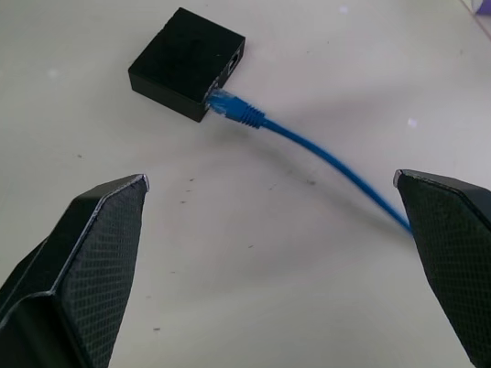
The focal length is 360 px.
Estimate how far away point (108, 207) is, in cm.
7.4
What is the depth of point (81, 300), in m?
0.062
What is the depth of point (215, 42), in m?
0.196
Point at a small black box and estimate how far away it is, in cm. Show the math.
Location: (190, 59)
Edge pixels: (153, 40), (222, 85)
Span in pixels = √((222 − 153)² + (85 − 40)²) = 82 px
True span ≈ 4.4 cm
Distance = focal length × true span / span in pixels = 360 × 4.4 / 82 = 19.3 cm
